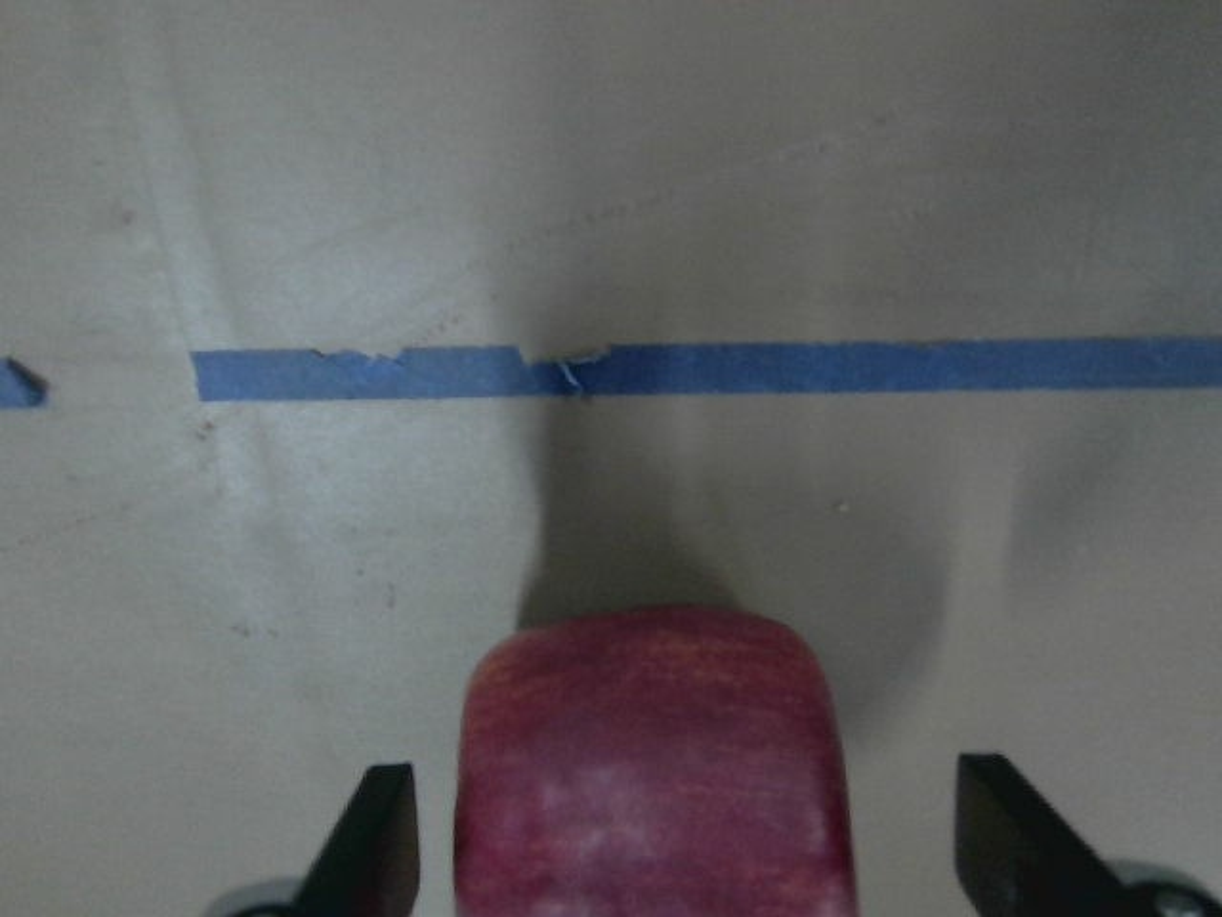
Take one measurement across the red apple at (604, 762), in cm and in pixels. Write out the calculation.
Real size: about 6.2 cm
Endpoints: (461, 762), (841, 762)
Size in the image = 841 - 461 = 380 px
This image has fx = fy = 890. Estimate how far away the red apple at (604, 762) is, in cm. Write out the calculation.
Distance from the camera = focal length * real size / size in the image = 890 * 6.2 / 380 = 14.5 cm
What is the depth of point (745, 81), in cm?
13.6
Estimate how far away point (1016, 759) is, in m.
0.202
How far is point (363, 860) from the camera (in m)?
0.116
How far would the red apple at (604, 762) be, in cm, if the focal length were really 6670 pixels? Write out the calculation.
Distance from the camera = focal length * real size / size in the image = 6670 * 6.2 / 380 = 108.8 cm
